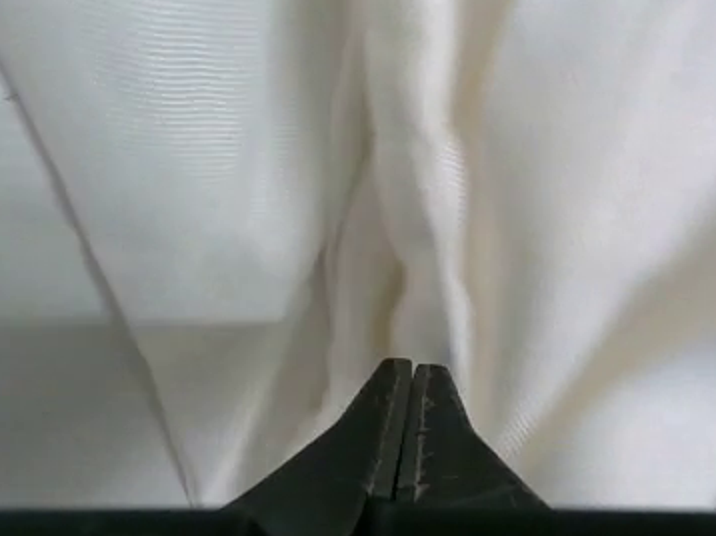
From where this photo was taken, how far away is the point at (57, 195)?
around 13 cm
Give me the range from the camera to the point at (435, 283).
around 15 cm
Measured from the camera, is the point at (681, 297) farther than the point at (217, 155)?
yes
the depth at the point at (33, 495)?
around 15 cm
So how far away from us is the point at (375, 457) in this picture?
around 10 cm
